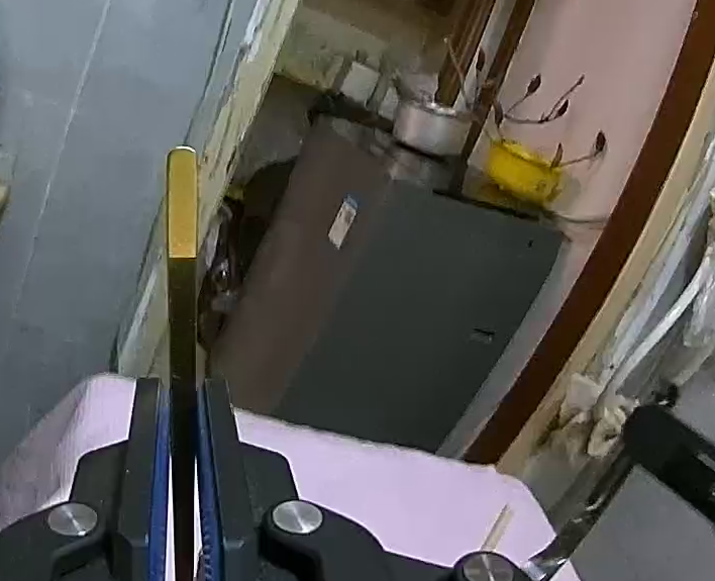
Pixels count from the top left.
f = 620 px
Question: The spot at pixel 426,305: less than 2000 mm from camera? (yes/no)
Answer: yes

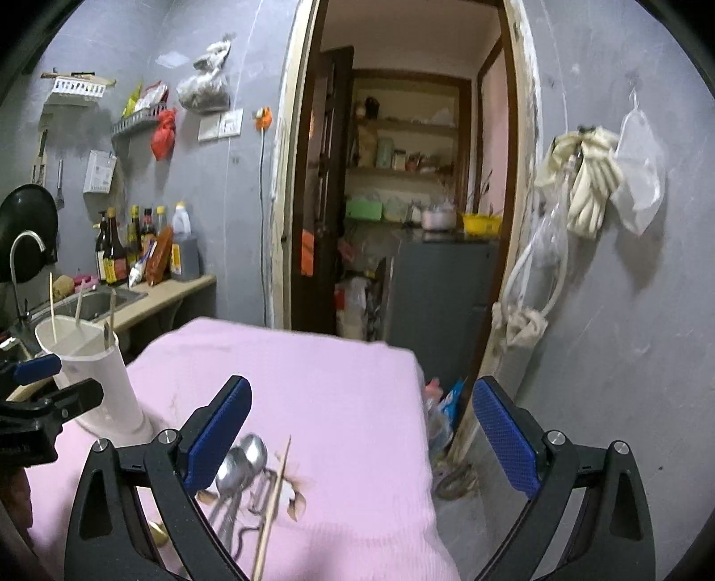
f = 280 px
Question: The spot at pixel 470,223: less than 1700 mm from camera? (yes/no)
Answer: yes

